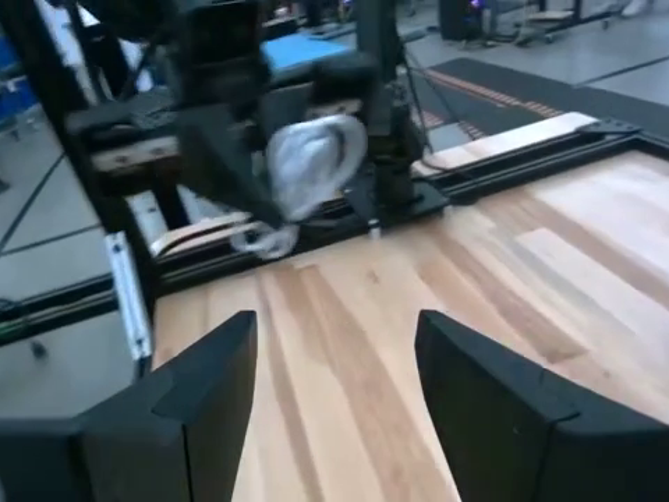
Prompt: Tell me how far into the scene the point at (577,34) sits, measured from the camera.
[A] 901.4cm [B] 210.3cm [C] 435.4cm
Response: C

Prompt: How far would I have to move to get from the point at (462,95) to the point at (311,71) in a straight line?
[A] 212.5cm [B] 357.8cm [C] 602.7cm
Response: B

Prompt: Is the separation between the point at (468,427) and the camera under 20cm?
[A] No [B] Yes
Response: B

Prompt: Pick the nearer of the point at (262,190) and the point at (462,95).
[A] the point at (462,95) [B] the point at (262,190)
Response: B

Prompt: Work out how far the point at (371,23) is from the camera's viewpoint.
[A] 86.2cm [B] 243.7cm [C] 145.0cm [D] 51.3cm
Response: D

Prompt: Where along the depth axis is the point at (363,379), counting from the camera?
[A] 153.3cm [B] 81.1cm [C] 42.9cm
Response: C

